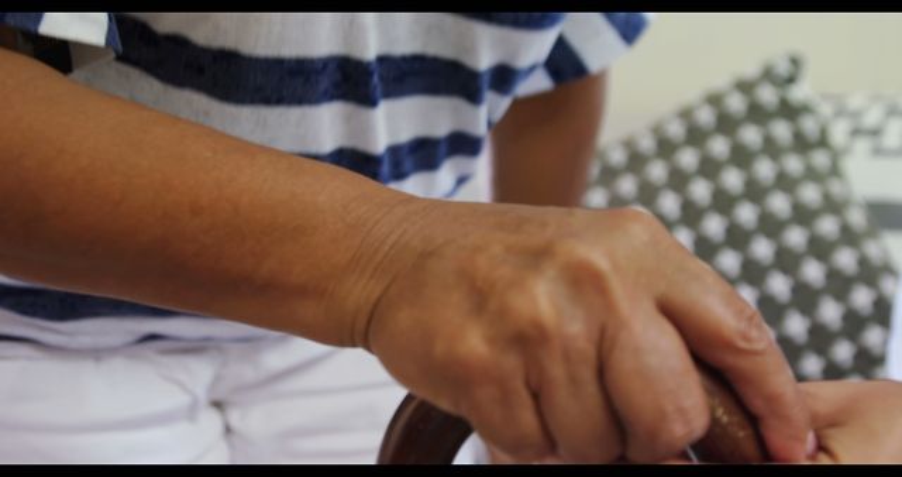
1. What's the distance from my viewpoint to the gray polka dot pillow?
5.6 ft
